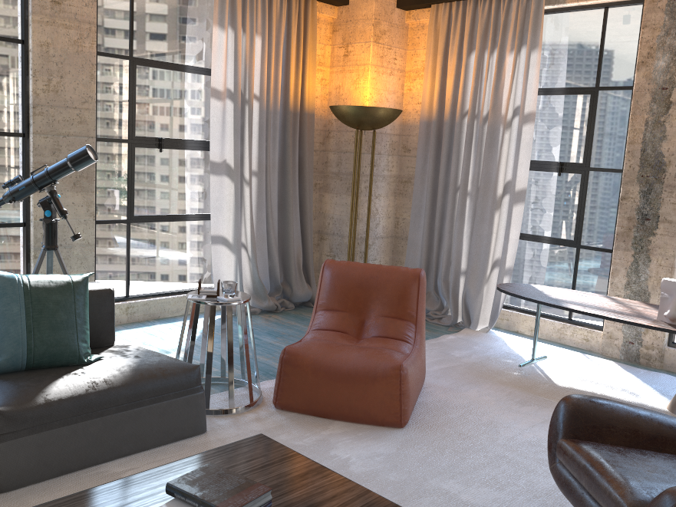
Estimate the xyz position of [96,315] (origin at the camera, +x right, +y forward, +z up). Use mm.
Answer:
(-1247, 3491, -321)

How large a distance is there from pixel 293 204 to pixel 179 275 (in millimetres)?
1217

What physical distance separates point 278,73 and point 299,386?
10.5ft

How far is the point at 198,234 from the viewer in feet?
19.2

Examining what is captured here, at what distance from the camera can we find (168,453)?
10.4 feet

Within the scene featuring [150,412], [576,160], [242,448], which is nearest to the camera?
[242,448]

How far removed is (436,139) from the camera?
6.14 m

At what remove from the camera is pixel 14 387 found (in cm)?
286

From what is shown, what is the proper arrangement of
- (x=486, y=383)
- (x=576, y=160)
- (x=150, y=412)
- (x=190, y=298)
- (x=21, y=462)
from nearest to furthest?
(x=21, y=462) < (x=150, y=412) < (x=190, y=298) < (x=486, y=383) < (x=576, y=160)

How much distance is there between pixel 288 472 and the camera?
2.41 m

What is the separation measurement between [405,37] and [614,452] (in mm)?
4902

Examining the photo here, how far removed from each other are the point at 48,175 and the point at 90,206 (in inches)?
35.9

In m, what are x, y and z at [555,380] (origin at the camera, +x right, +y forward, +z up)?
(1.48, 4.63, -0.86)

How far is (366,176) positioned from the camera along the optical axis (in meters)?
6.39

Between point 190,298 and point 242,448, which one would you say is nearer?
point 242,448

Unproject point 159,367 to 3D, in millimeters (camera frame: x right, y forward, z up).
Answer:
(-864, 3288, -555)

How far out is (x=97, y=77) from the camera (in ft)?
16.4

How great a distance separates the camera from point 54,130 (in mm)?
4767

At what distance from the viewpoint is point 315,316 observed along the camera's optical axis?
169 inches

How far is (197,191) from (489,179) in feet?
8.09

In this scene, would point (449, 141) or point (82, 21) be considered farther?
point (449, 141)

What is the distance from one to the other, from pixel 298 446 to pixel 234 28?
3.62 metres

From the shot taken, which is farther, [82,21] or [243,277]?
[243,277]
